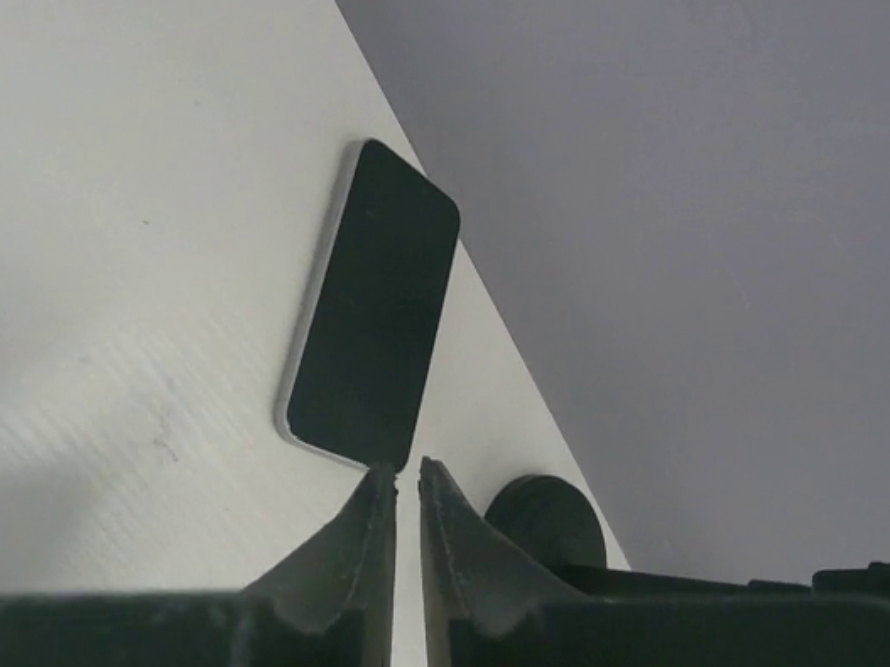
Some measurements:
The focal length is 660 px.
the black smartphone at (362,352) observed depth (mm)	291
